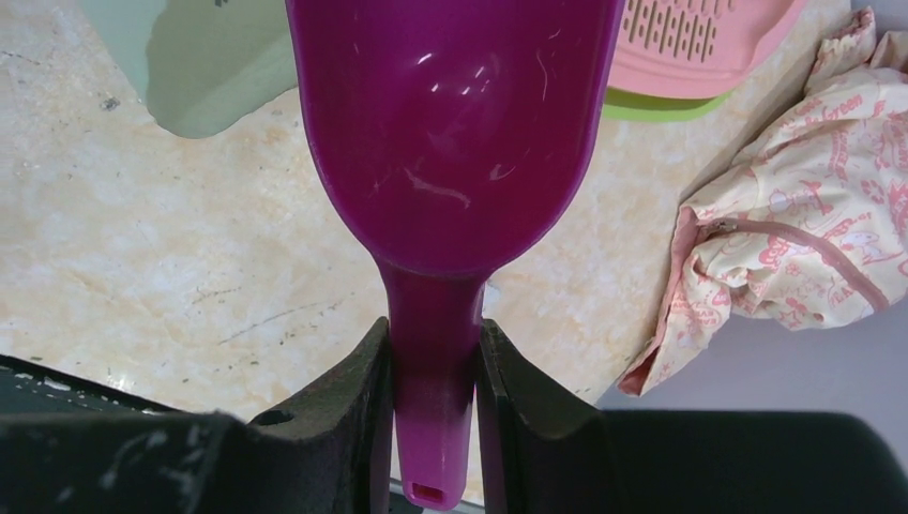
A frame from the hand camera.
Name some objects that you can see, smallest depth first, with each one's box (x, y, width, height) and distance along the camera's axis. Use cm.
pink plastic strainer: [608, 0, 198, 99]; 27.0 cm
green plastic bowl: [603, 88, 127, 34]; 29.7 cm
pink floral cloth: [619, 9, 289, 386]; 45.6 cm

